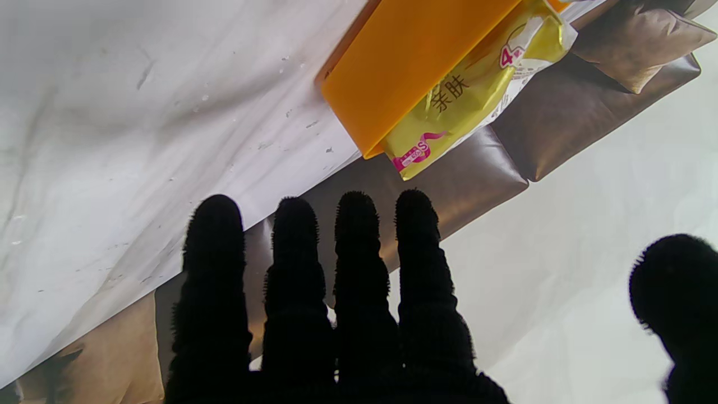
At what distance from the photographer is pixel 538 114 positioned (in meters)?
0.519

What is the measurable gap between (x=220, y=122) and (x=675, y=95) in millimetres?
753

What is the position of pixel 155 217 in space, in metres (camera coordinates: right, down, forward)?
(-0.176, 0.013, 0.266)

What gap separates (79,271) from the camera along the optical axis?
268mm

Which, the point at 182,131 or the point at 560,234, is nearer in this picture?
the point at 182,131

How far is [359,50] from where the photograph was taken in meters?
0.196

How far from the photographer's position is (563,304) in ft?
1.517

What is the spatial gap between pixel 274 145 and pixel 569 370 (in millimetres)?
518

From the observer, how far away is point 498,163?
0.505 m

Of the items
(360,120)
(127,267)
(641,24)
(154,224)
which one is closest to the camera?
(360,120)

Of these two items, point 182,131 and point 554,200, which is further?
point 554,200

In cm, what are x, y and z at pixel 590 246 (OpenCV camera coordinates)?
(36.7, 6.9, 47.9)

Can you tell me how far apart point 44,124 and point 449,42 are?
0.193 metres

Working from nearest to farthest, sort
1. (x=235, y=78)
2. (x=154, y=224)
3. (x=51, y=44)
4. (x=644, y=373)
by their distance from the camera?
(x=51, y=44), (x=235, y=78), (x=154, y=224), (x=644, y=373)

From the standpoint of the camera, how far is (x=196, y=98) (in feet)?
0.554

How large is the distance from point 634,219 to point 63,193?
0.692 meters

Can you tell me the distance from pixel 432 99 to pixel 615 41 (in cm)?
59.4

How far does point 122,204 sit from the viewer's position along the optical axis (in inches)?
8.52

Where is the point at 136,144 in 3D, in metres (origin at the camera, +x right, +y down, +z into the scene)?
(-0.125, -0.033, 0.173)

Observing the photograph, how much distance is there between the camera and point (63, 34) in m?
0.104

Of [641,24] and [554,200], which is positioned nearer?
[554,200]

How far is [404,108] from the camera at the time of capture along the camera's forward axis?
0.605ft

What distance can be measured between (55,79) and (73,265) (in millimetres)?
208
